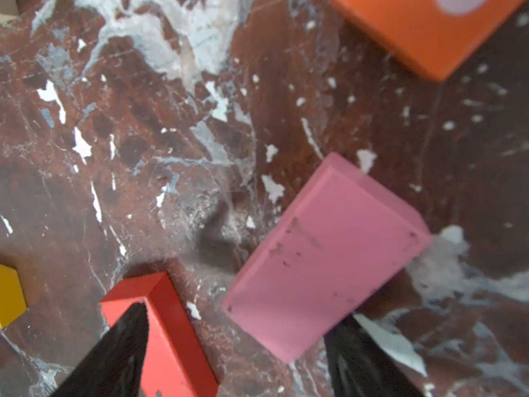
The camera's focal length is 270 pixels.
If you reflected this image in a mirror held along its side edge, would the reflection show the pink brick at 324,272 to the left or right of the red brick at 174,322?
=> left
Which way would a fan aimed from the pink brick at 324,272 at the red brick at 174,322 push the air, left or right as seen by the camera?
=> left
